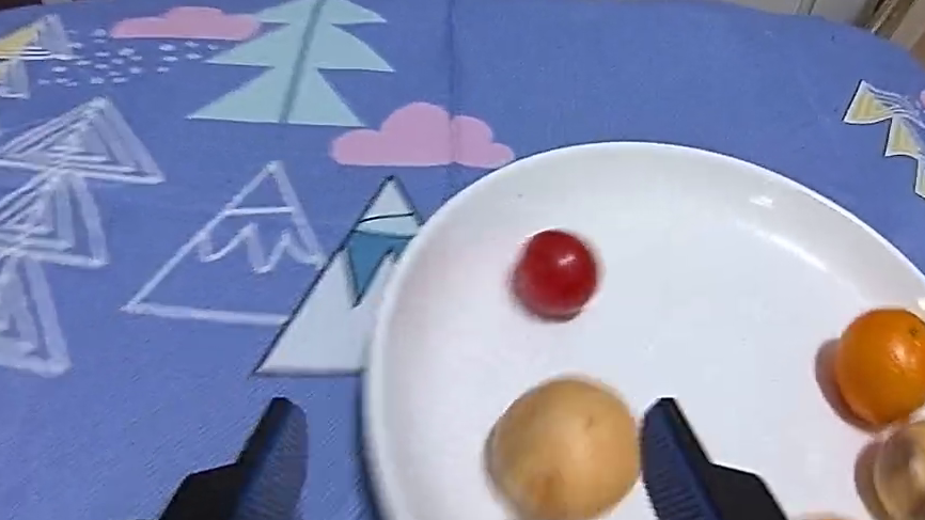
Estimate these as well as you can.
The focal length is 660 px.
### If a level laser beam moves upward across the image from its bottom, which of the red fruit at (x=554, y=274) or the orange at (x=888, y=365) does it cross first?
the orange

### Taking image rows numbered from the bottom, is the row of the tan fruit at (x=565, y=451) minus the row of the red fruit at (x=554, y=274) negative or positive?
negative

### To start with the rightmost of the two items in the image, which should the arm pick up, the tan fruit at (x=565, y=451) or the orange at (x=888, y=365)?
the orange

### If this photo were flipped upside down, would the tan fruit at (x=565, y=451) appear above the orange at (x=888, y=365)?
yes

### If the arms must not cross, with one working from the image's left and the other from its right, which object goes to the left arm, the orange at (x=888, y=365) or the tan fruit at (x=565, y=451)?
the tan fruit

